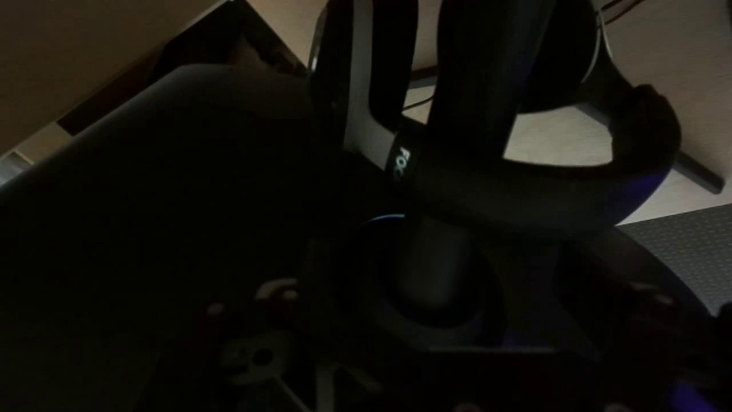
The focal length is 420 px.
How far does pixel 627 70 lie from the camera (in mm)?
442

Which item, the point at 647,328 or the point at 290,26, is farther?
the point at 290,26

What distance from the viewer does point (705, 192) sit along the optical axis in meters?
0.502

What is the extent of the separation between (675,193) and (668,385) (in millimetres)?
553

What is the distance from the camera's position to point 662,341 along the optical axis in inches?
3.54

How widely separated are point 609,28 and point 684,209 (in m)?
0.265

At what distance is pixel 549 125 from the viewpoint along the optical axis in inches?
20.58

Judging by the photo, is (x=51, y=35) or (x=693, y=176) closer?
(x=51, y=35)

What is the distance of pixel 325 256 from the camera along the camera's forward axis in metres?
0.140

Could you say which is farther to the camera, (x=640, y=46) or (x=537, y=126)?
(x=537, y=126)

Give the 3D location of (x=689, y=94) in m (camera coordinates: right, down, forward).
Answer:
(0.334, -0.118, 0.435)

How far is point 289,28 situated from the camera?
0.583m

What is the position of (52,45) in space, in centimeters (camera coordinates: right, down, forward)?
(-28.8, -15.0, 38.6)

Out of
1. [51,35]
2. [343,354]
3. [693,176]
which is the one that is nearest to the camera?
[343,354]

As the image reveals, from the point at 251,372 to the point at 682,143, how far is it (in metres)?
0.542

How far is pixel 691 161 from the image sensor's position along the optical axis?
0.479 meters

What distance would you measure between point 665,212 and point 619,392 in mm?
587

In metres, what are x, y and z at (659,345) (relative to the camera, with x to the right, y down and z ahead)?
(0.062, 0.029, 0.088)

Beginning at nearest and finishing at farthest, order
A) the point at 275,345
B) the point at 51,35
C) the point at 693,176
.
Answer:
the point at 275,345
the point at 51,35
the point at 693,176

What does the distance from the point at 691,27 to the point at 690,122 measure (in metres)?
0.107

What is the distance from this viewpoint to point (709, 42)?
397 mm

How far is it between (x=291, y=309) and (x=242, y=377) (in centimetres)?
2.3

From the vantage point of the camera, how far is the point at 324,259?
137 millimetres
